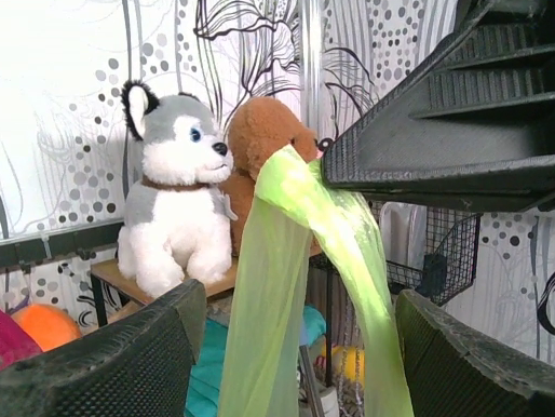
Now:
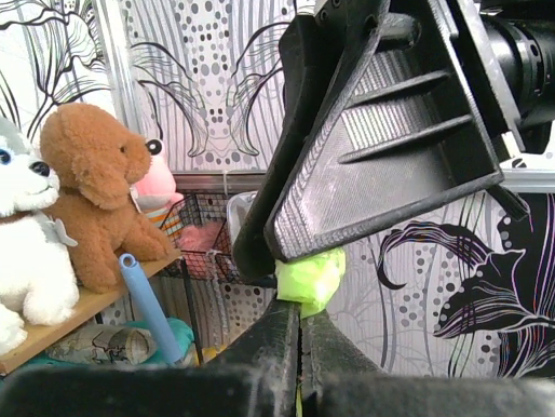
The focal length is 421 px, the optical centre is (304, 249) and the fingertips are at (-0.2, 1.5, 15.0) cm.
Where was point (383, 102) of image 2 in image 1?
[485, 69]
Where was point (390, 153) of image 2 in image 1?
[474, 119]
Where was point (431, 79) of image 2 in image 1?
[541, 52]
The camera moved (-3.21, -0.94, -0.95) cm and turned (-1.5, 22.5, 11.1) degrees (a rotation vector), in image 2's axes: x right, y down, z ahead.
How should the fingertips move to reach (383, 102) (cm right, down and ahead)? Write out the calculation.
Same point in image 1: (485, 69)
Lens distortion: small
Corrected for the turn = (485, 69) rotated by (1.5, -22.5, -11.1) degrees = (276, 54)
Shift in x = 276 - 383 = -107 px
Pixels from centre = 276 - 304 = -28 px
Depth = (focal length * move right - pixels from centre * move ahead) / shift = (421 * (-3.21) - (-28) * (-0.95)) / (-107) = (-1351.41 - 26.6) / (-107) = -1378.01 / (-107) = 12.9 cm
Right of the camera = (x - centre x) * depth / focal length = (383 - 304) * 12.9 / 421 = 2.4 cm
Down from the camera = (y - centre y) * depth / focal length = (102 - 249) * 12.9 / 421 = -4.5 cm
From the fingertips = (right, down, depth) - fingertips = (2.4, -4.5, 12.9) - (-0.2, 1.5, 15.0) = (2.6, -6.0, -2.1) cm
Is that point where the fingertips would close? no
